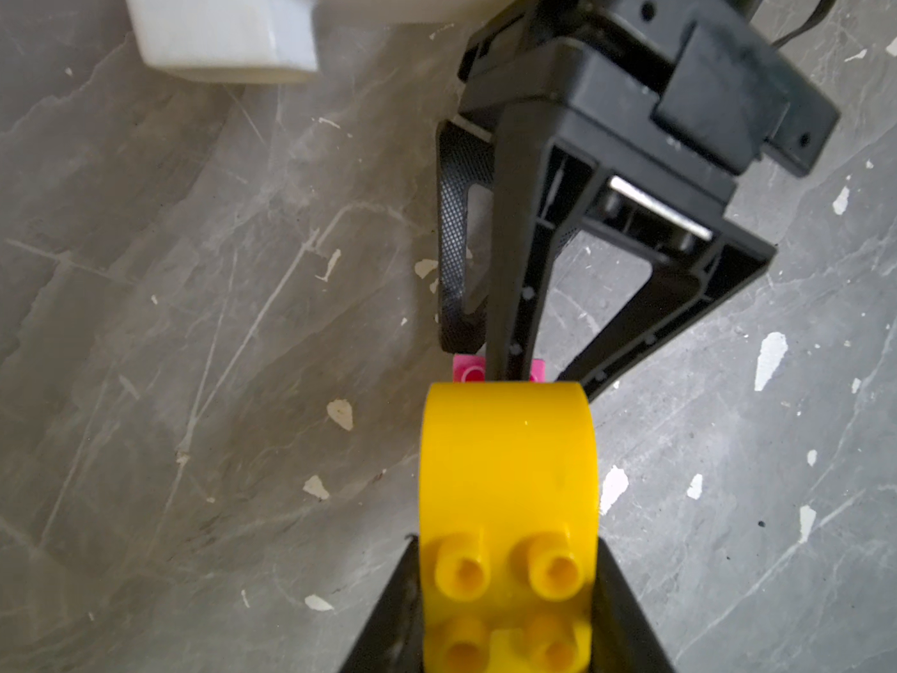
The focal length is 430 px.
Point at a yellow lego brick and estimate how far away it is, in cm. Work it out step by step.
Location: (538, 488)
Endpoints: (421, 537), (596, 537)
Size in the image = 596 - 421 = 175 px
Physical size ≈ 3.0 cm
Distance from the camera = focal length × physical size / size in the image = 430 × 3.0 / 175 = 7.4 cm
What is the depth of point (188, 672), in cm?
17.0
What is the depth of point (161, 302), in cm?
17.3
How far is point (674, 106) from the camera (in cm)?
9.6
